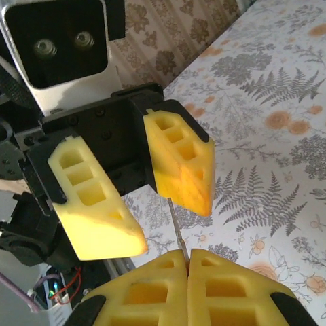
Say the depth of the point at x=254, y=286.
about 2.5 in
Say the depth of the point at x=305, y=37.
about 19.8 in
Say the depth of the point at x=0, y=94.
about 8.5 in
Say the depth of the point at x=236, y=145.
about 17.1 in
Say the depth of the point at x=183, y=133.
about 5.7 in
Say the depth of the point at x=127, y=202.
about 19.8 in
